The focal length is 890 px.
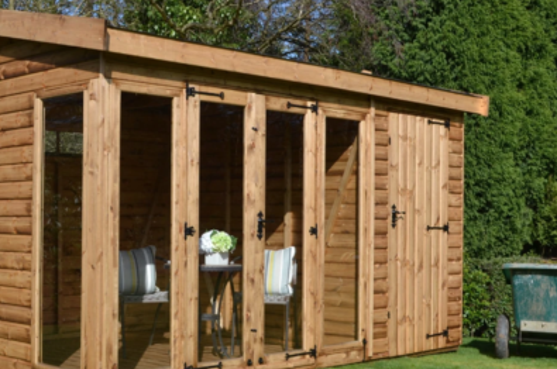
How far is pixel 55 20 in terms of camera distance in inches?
230

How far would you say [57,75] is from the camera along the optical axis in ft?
20.1

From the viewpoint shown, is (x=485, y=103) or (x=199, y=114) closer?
(x=199, y=114)

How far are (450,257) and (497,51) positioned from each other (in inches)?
132

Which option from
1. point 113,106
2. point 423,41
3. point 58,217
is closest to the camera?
point 113,106

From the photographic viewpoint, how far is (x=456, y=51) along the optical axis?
35.2 feet

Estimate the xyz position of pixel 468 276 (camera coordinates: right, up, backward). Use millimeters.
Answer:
(2114, -1025, -9965)

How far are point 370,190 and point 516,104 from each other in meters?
4.05

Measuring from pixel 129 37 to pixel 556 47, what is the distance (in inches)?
293

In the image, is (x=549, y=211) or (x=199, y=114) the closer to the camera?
(x=199, y=114)

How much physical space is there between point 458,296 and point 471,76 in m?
3.13

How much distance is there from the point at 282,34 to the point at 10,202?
826cm

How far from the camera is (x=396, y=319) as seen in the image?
8023 millimetres

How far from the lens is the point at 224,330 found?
699 cm

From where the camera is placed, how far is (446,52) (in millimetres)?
10829

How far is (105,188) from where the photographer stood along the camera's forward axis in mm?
5721

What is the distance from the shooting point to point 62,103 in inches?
244

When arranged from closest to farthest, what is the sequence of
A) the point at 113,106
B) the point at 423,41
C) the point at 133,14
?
the point at 113,106 < the point at 423,41 < the point at 133,14

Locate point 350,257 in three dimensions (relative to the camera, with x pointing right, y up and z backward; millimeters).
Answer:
(608, -614, -7580)

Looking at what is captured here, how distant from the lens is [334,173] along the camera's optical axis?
7.51 metres

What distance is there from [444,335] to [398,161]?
71.5 inches

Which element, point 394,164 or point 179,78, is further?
point 394,164

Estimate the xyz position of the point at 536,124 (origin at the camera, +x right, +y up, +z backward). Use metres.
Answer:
(3.22, 0.75, -11.18)
